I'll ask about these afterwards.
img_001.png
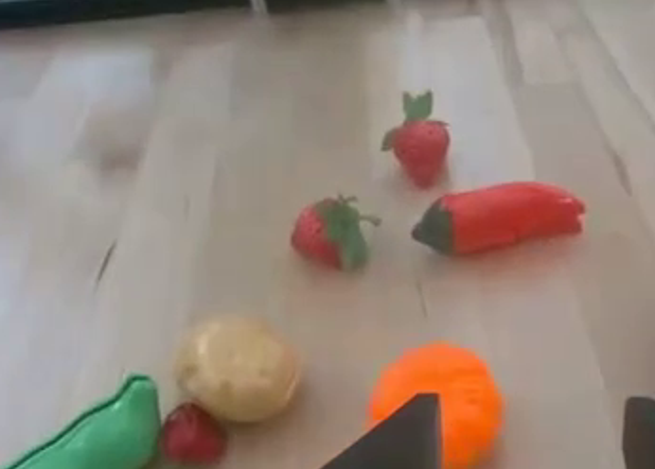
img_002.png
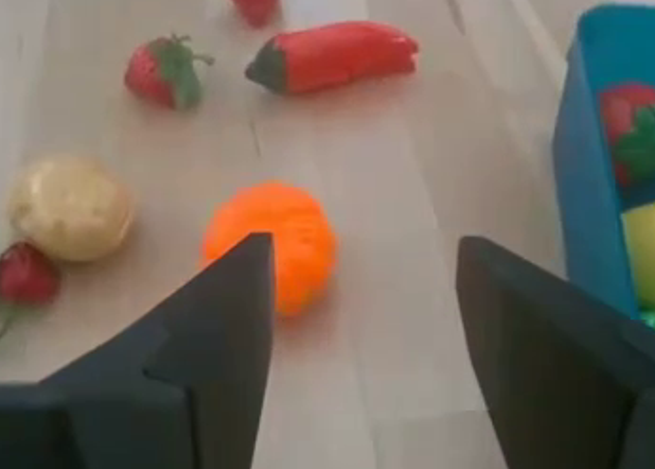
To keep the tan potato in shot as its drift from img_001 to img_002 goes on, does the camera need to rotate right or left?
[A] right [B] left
[B] left
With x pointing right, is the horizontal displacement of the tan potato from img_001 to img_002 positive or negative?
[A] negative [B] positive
[A] negative
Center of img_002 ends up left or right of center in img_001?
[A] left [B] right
[B] right
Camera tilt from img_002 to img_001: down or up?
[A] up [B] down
[A] up
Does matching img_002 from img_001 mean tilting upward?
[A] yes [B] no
[B] no
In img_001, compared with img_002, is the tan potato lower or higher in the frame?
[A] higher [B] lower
[B] lower
